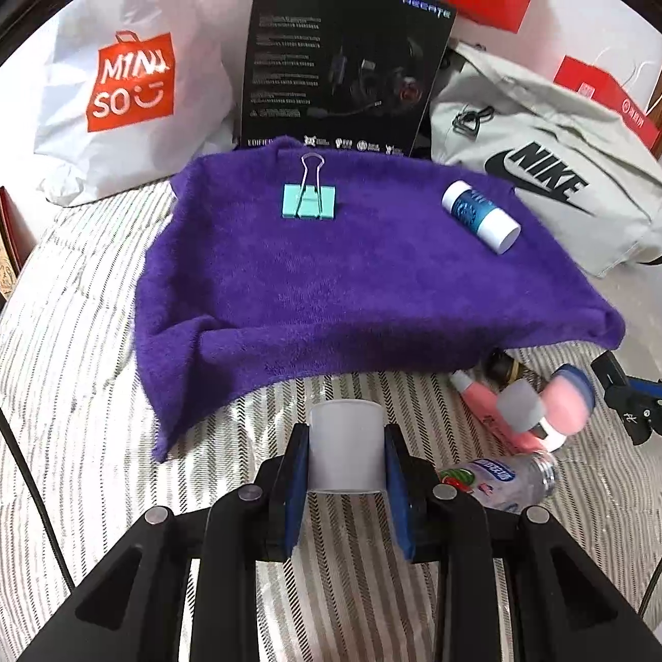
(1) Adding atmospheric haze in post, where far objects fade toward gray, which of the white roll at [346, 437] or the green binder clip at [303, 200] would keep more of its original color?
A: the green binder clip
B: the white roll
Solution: B: the white roll
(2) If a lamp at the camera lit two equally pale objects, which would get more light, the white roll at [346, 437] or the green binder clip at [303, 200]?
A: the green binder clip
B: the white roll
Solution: B: the white roll
